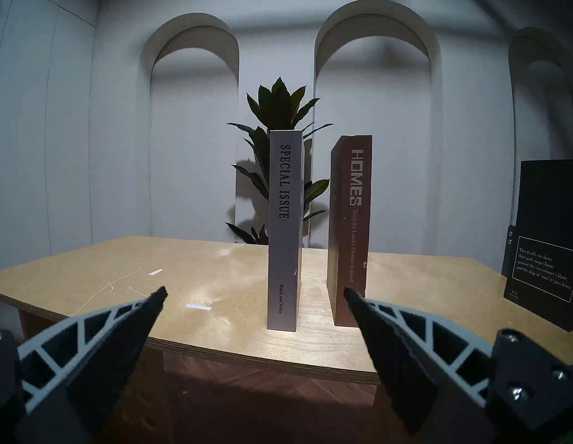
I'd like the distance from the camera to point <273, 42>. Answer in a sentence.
In this image, the depth of point <273, 42> is roughly 1.65 meters.

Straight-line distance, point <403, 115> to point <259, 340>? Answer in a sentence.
The vector from point <403, 115> to point <259, 340> has a length of 1.88 meters.

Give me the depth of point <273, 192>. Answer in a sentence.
The z-distance from the camera to point <273, 192> is 0.35 meters.

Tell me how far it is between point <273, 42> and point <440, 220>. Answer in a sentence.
A string stretched from point <273, 42> to point <440, 220> would measure 1.55 meters.

